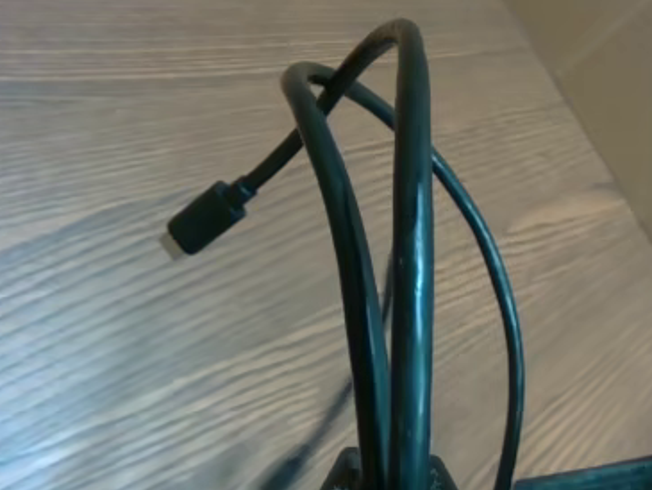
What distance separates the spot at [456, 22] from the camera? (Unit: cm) 69.6 cm
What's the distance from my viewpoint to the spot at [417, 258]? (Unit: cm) 8.7 cm
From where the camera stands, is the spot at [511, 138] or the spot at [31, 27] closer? The spot at [31, 27]
